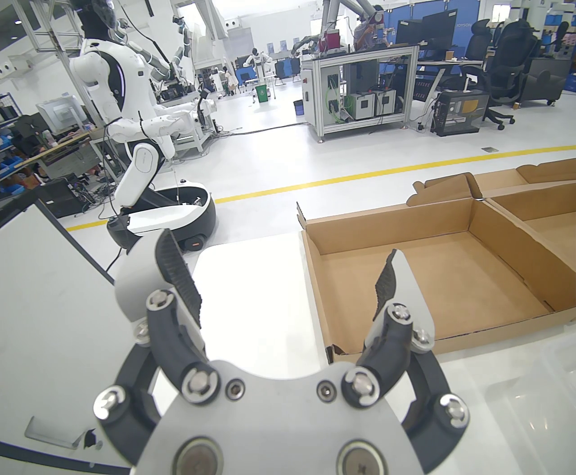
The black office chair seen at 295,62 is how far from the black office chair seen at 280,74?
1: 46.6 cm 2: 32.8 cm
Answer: 1
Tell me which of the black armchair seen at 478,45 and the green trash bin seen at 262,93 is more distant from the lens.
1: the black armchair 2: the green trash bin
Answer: 2
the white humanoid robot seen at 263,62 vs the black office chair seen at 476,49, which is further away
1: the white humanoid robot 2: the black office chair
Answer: 1
